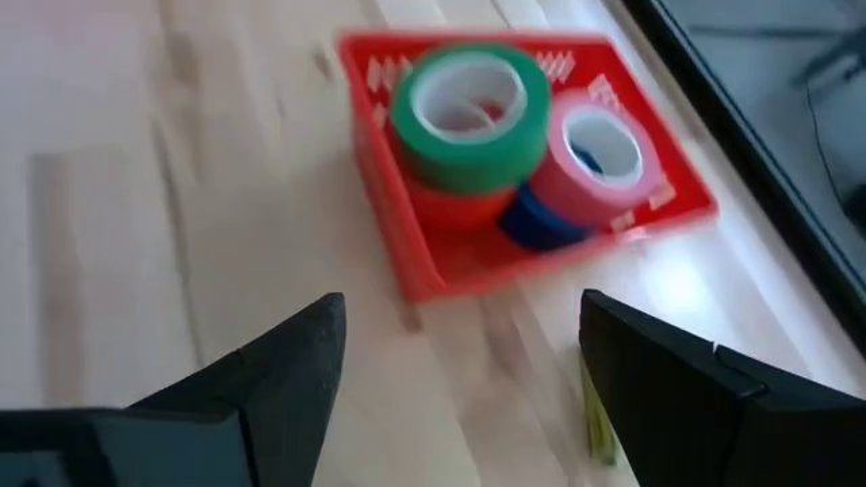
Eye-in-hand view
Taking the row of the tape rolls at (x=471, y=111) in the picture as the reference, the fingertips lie below it.
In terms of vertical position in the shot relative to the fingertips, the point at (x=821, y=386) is further down.
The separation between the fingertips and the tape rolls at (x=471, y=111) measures 106 millimeters.
